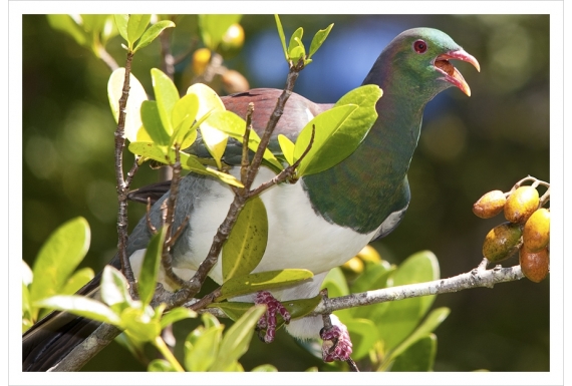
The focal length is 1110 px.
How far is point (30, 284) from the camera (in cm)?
83.3
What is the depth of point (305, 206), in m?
0.812
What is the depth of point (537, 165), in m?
1.106
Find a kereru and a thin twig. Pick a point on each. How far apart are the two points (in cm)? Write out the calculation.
Kereru: at (303, 205), depth ≈ 81.1 cm
Thin twig: at (119, 176), depth ≈ 70.8 cm
Difference across the image ≈ 12.1 cm
Depth difference = 81.1 - 70.8 = 10.3 cm
Total distance = sqrt(difference across the image^2 + depth difference^2) = sqrt(12.1^2 + 10.3^2) = 15.9 cm
